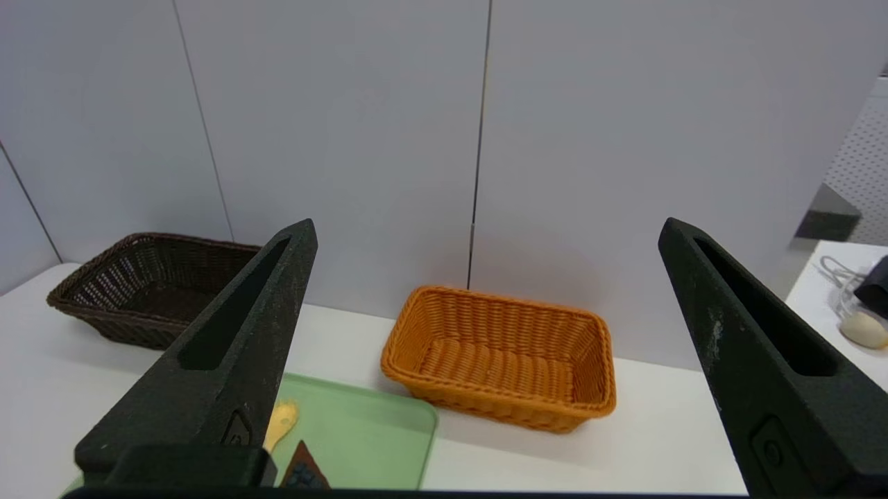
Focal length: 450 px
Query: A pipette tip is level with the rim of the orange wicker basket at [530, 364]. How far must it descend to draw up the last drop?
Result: About 0.081 m.
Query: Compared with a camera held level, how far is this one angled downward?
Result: About 33 deg.
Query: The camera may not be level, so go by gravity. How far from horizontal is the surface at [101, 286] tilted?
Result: About 79 deg.
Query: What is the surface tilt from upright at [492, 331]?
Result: About 16 deg.
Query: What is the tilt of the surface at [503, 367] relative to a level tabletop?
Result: About 0 deg.
